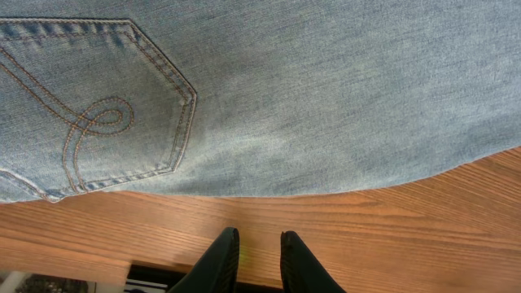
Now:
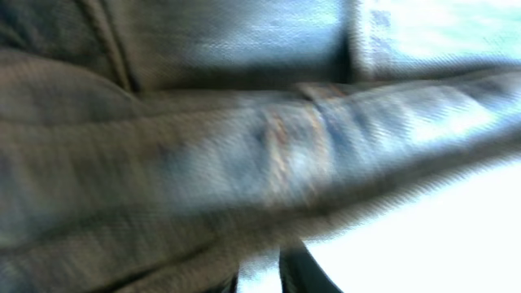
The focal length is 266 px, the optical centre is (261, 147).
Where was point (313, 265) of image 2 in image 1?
on the gripper
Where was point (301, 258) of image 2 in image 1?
on the gripper
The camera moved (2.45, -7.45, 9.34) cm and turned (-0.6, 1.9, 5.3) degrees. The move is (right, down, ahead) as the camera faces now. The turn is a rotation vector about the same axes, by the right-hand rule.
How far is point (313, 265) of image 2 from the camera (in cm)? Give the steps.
Same point in image 1: it moves with the camera, so can't triangulate
Depth ~ 6.6 cm
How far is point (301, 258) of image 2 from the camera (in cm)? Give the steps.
Same point in image 1: it moves with the camera, so can't triangulate
Depth ~ 7.0 cm
